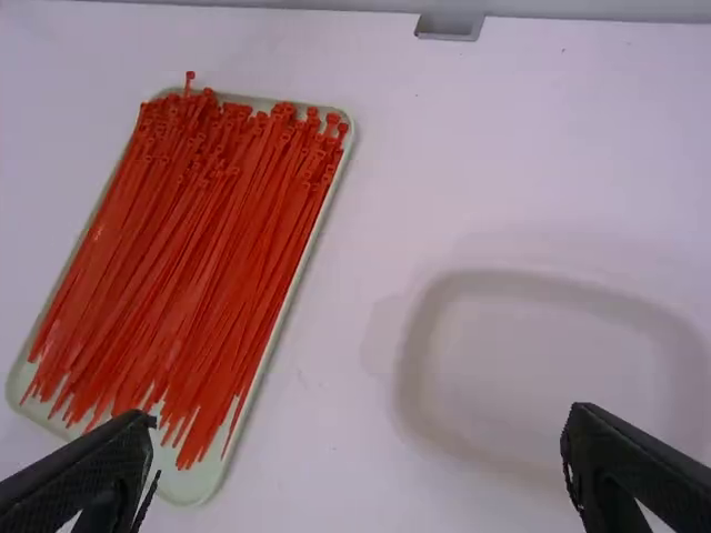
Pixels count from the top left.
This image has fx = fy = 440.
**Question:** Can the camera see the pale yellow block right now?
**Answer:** no

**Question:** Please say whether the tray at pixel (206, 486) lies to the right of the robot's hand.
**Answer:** no

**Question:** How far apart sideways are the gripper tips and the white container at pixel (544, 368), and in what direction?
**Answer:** right 5 inches

